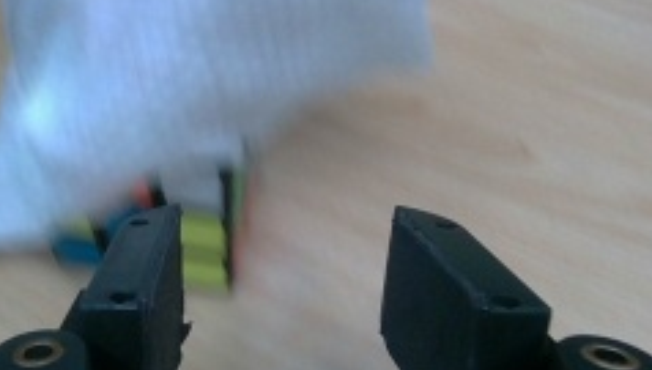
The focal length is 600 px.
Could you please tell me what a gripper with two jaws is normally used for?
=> It is normally used for grasping and holding objects so they can be picked up or moved.
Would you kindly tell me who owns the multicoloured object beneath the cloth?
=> Sorry, I can't tell from the photo.
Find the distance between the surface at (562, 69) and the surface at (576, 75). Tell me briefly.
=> I get 0.006 meters.
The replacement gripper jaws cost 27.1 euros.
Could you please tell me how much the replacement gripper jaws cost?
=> The replacement gripper jaws cost 27.1 euros.
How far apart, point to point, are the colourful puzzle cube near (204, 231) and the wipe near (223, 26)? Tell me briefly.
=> Around 0.057 meters, point to point.
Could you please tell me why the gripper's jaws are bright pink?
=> The gripper's jaws are actually black, not bright pink.
